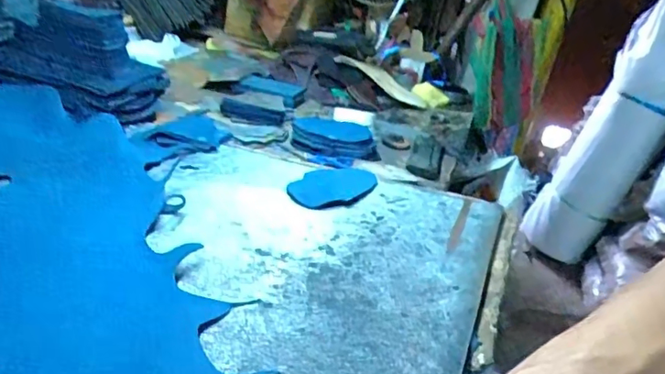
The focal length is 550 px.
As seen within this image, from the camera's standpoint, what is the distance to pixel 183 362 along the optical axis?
0.479m

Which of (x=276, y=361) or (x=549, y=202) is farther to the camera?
(x=549, y=202)

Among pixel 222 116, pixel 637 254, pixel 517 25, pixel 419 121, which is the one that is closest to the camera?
pixel 222 116

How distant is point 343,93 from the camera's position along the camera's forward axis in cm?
130.3

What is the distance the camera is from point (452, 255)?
65.2 cm

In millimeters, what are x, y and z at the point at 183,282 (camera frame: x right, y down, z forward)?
(-154, 99, 567)

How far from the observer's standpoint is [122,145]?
82.5cm

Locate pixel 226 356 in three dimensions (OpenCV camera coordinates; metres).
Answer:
(-0.094, 0.149, 0.485)

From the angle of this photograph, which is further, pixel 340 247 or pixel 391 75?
pixel 391 75

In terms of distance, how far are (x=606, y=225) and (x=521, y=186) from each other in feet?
4.226

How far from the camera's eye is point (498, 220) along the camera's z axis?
2.434 ft

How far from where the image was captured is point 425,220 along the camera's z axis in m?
0.723

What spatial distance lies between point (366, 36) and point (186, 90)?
1.771 feet

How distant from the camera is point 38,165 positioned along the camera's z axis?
734 millimetres

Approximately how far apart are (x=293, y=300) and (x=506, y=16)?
1030mm

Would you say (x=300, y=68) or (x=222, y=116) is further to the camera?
(x=300, y=68)

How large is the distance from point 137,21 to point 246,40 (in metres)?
0.280

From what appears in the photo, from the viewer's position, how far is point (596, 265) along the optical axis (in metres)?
2.199

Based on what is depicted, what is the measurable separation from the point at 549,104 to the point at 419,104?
124.9 cm

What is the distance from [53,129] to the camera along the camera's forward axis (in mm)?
818

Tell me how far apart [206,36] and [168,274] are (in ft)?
3.385

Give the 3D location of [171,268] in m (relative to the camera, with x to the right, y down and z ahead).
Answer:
(-0.169, 0.085, 0.578)

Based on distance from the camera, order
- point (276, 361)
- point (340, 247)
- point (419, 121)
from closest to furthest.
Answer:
point (276, 361) < point (340, 247) < point (419, 121)
